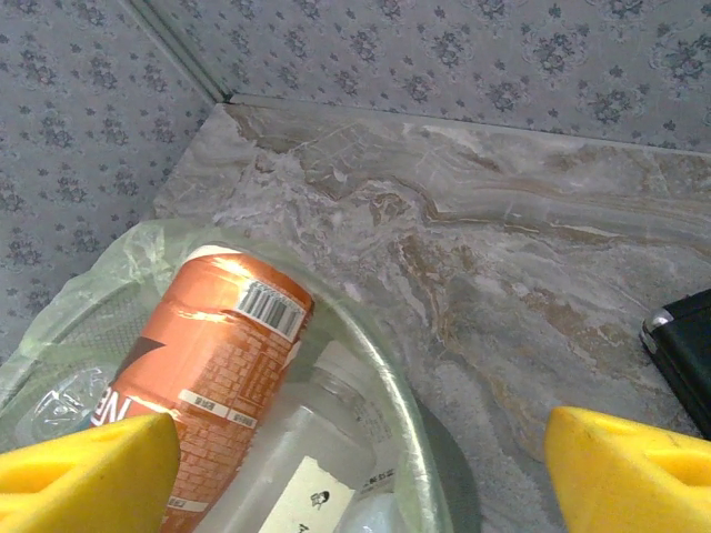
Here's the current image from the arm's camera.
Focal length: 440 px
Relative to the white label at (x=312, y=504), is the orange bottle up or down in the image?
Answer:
up
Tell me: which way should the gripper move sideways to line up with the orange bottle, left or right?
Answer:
left
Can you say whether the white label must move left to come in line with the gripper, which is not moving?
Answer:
No.
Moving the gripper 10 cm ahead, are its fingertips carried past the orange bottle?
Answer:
Yes.
